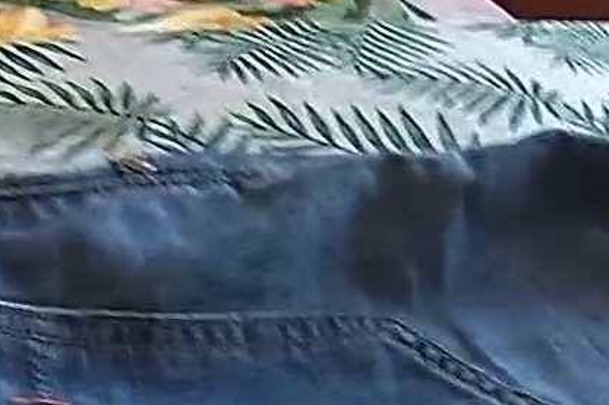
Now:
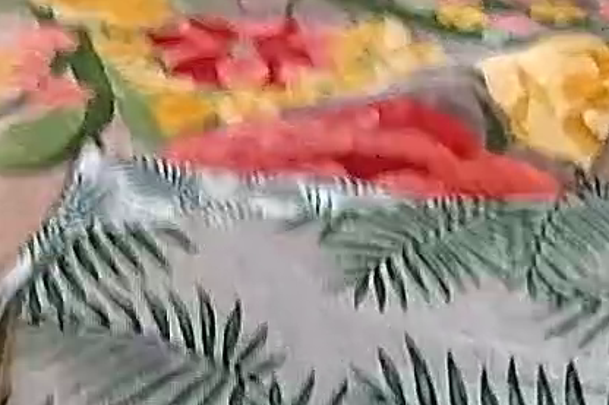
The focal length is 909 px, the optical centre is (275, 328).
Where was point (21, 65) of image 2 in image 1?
out of view
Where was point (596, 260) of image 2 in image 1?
[9, 80]
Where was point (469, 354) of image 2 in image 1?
out of view
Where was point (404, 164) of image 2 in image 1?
hidden
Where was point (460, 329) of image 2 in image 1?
out of view
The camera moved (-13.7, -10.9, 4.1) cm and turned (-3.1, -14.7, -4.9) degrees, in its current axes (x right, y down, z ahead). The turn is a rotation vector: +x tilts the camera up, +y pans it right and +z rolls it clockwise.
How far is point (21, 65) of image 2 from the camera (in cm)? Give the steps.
In image 1: out of view, so can't triangulate
Depth by eye ≈ 92.2 cm
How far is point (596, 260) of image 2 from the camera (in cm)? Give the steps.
In image 1: (9, 80)
Lens distortion: too large to triangulate
Depth by eye ≈ 34.9 cm
